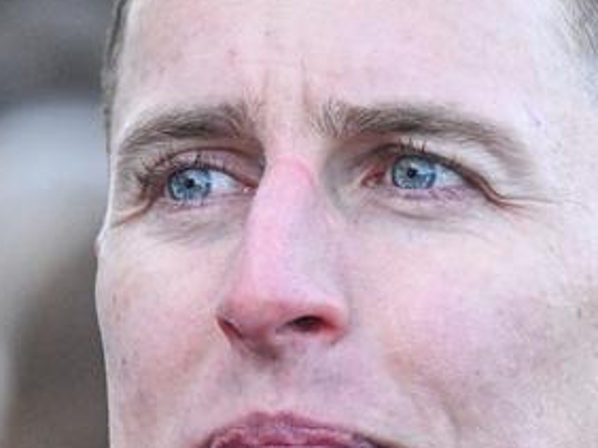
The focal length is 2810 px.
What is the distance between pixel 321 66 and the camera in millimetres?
2414

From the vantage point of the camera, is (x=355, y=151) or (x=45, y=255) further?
(x=45, y=255)

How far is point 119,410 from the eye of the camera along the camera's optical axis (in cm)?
248

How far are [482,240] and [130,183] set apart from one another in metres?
0.35

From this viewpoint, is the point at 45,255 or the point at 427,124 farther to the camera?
the point at 45,255

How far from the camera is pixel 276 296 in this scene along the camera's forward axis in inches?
90.6

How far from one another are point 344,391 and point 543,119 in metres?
0.32

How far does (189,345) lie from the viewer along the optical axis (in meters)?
2.39

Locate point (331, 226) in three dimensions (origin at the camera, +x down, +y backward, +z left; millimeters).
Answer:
(2, -2383, -28)

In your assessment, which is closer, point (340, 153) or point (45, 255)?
point (340, 153)

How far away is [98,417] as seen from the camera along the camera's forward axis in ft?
14.3

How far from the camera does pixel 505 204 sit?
244 centimetres

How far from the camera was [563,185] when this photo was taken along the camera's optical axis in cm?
247

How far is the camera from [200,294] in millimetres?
2403

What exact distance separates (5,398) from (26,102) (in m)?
2.45

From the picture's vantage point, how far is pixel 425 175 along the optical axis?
243cm

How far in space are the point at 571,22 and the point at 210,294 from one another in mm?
410

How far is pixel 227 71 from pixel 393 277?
0.24 m

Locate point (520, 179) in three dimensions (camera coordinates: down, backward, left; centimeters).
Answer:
(-4, -244, -19)

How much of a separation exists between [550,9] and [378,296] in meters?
0.32

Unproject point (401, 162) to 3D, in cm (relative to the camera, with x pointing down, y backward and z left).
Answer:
(-5, -243, -9)
